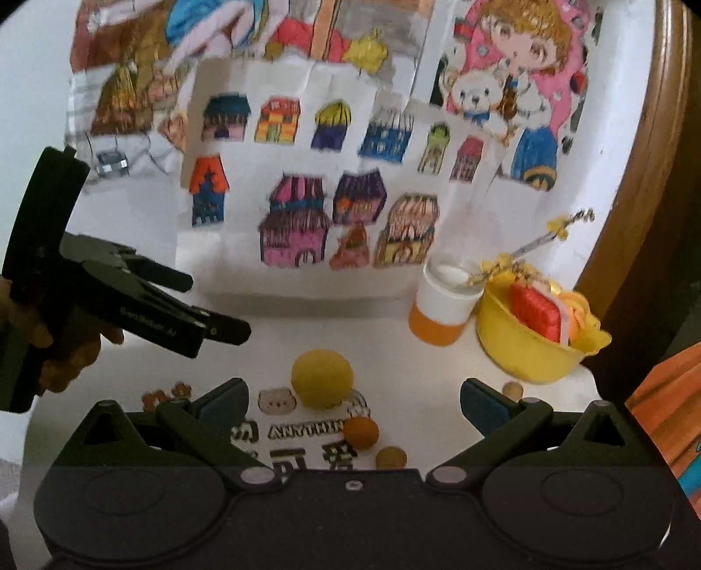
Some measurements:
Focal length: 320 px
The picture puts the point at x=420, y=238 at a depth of 41 centimeters.
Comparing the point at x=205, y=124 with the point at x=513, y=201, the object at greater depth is the point at x=513, y=201.
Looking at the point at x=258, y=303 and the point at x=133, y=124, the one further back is the point at x=258, y=303.
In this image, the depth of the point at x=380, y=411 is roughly 33 centimeters.
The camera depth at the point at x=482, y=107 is 32 centimeters.
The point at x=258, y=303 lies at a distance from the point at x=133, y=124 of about 26 centimeters.
